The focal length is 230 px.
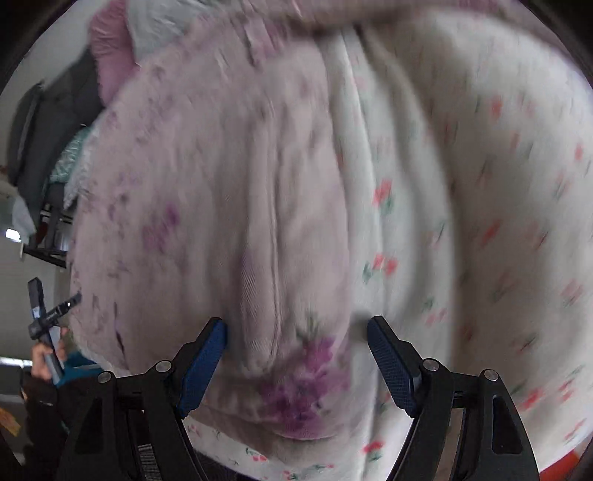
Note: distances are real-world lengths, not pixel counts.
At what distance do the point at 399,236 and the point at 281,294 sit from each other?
0.07 m

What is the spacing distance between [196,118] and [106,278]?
15.4cm

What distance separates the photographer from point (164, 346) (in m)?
0.13

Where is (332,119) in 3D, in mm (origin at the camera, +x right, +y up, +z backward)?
(21, 86, -120)

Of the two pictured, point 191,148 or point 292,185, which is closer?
point 292,185

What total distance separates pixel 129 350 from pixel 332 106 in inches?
8.78

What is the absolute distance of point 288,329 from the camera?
0.10 m

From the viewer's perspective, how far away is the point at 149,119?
148 mm

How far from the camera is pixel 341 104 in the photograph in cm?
12.1

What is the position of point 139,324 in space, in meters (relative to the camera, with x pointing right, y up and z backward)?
(-0.116, -0.048, -0.135)

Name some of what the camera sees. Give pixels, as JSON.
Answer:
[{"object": "pink pillow", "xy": [111, 55]}]

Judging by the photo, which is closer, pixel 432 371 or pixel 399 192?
pixel 432 371

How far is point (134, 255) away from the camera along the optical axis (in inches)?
5.81

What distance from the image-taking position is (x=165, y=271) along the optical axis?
5.48 inches

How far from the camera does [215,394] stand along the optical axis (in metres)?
0.11

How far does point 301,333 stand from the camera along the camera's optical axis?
0.10m

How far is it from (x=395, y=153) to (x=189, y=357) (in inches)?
5.76

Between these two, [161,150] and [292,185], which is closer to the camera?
[292,185]
